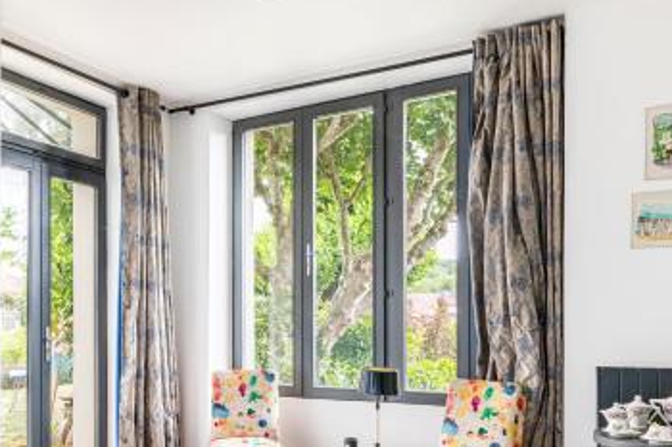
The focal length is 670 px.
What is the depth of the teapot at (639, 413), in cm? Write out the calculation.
Edges: (639, 395), (639, 430)
Physical size ~ 16.2 cm
Size in the image = 430 - 395 = 35 px
Distance = focal length * physical size / size in the image = 670 * 16.2 / 35 = 310.1 cm
